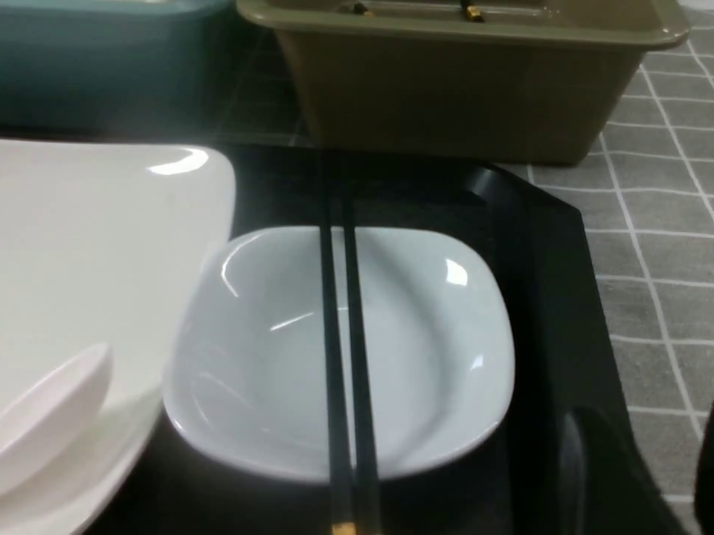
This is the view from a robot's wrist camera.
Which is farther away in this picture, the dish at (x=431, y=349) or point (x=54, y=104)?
Point (x=54, y=104)
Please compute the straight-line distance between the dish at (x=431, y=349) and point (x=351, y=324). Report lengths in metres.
0.034 metres
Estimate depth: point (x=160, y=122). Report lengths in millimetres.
418 millimetres
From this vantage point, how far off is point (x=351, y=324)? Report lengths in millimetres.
273 millimetres
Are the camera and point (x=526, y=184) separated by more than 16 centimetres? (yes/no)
Yes
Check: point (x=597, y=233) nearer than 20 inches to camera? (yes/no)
Yes
